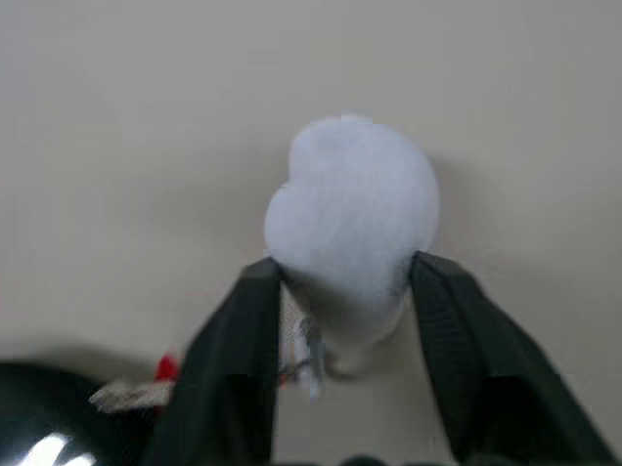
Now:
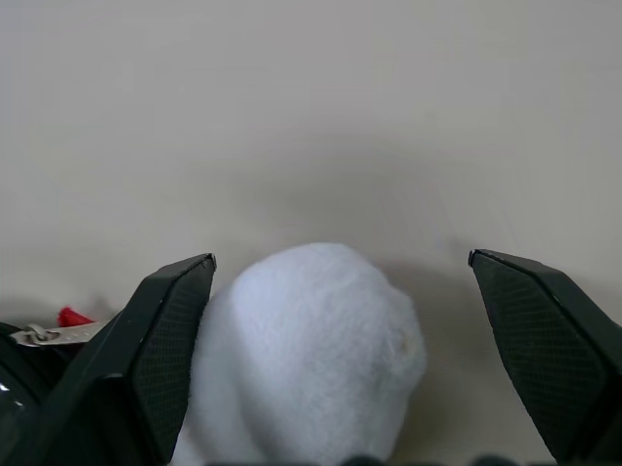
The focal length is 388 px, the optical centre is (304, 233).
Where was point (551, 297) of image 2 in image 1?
on the gripper
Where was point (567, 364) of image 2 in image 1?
on the gripper
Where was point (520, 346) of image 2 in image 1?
on the gripper
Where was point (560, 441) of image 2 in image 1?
on the gripper
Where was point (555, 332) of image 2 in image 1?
on the gripper
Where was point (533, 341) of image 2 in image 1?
on the gripper
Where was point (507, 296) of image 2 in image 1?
on the gripper
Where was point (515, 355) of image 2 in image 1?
on the gripper
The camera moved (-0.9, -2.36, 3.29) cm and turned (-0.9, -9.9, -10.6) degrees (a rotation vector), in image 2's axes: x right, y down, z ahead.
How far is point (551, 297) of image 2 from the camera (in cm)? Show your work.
Match in image 1: it moves with the camera, so can't triangulate
Depth ≈ 7.0 cm
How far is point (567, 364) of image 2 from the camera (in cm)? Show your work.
Match in image 1: it moves with the camera, so can't triangulate
Depth ≈ 6.6 cm
